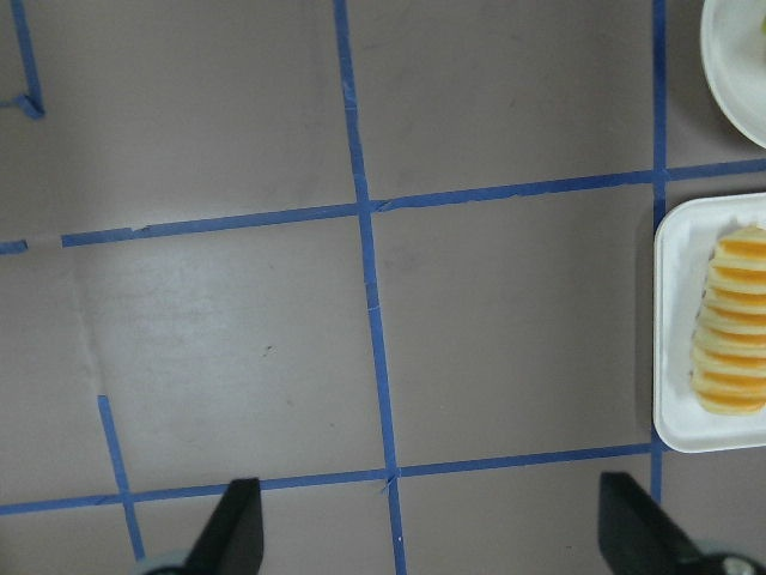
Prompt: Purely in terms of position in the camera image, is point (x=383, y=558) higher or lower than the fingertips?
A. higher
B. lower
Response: B. lower

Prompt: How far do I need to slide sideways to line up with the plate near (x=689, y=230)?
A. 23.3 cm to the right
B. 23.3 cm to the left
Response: A. 23.3 cm to the right

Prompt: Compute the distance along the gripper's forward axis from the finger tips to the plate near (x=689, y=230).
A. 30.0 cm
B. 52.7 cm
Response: A. 30.0 cm

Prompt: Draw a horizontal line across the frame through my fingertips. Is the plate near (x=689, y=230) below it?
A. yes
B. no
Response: B. no

